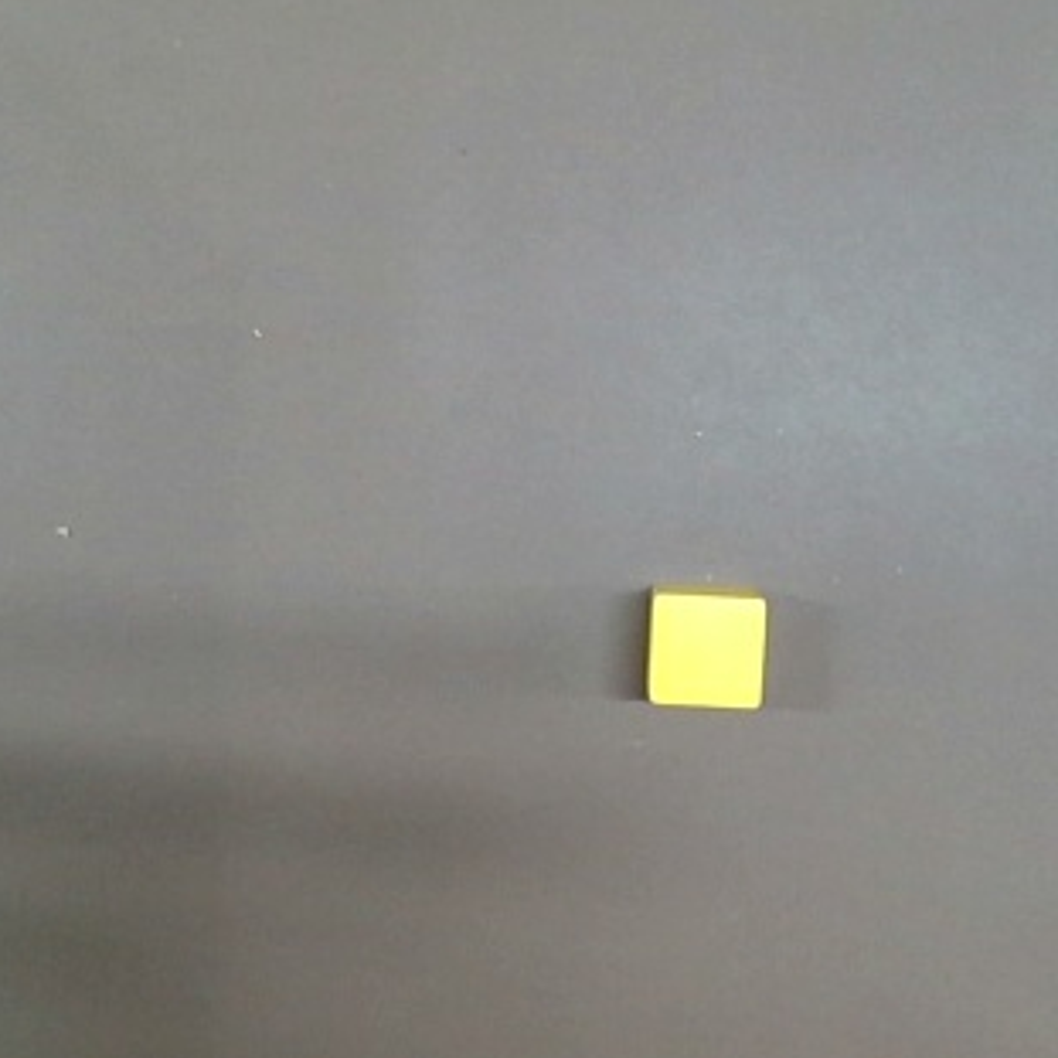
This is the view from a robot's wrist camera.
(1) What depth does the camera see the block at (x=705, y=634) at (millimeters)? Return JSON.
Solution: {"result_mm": 589}
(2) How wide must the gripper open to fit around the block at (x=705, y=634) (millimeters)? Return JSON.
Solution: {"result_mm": 50}
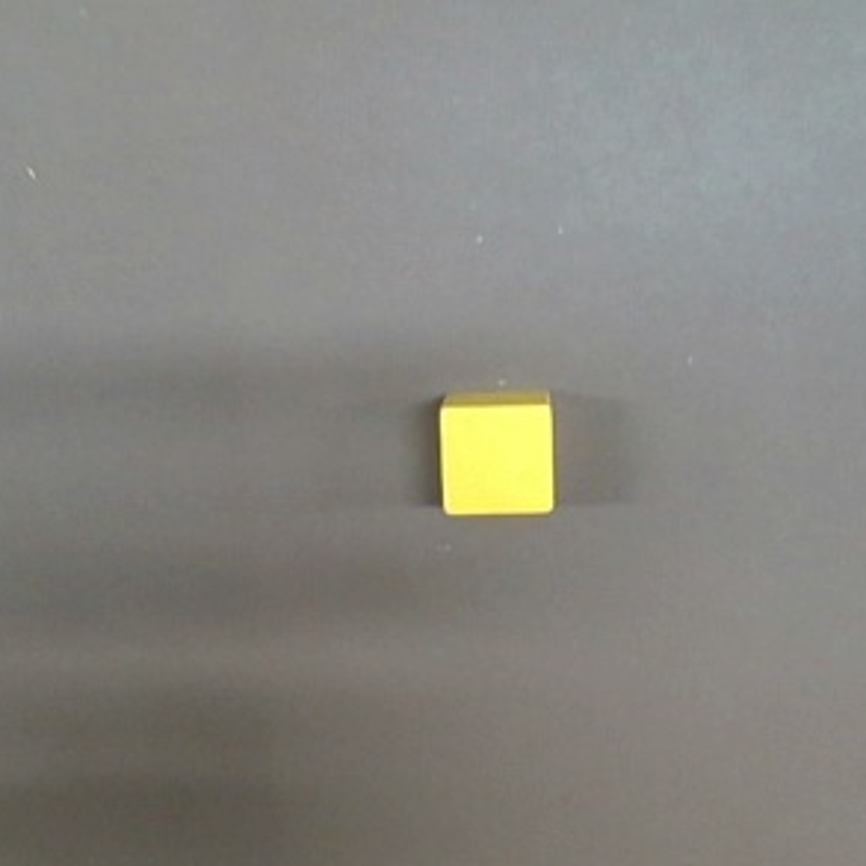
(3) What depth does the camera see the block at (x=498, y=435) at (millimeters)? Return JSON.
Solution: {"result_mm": 515}
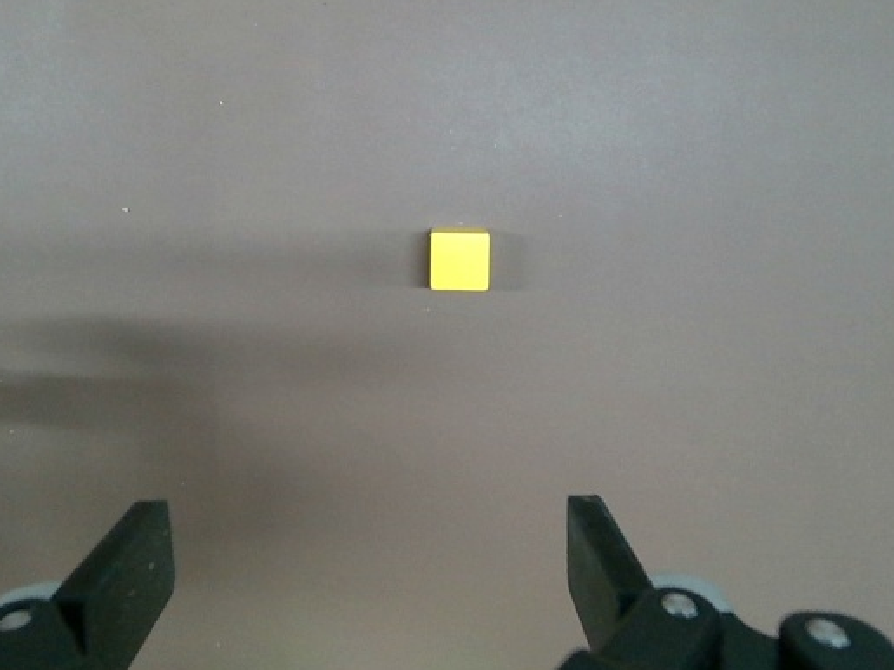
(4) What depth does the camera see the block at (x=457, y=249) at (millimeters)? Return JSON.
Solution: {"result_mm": 577}
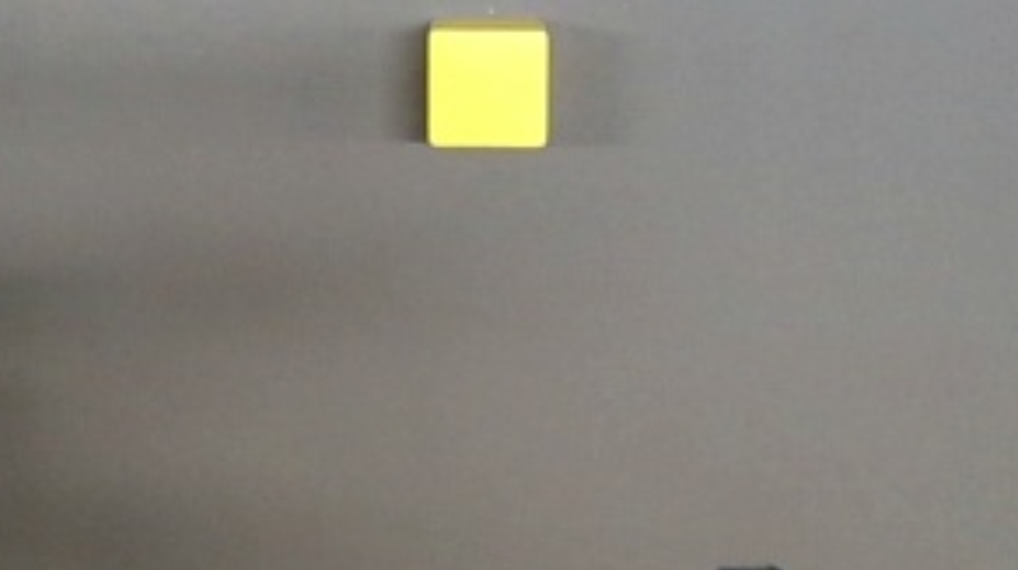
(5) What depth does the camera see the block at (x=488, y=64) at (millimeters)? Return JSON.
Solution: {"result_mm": 571}
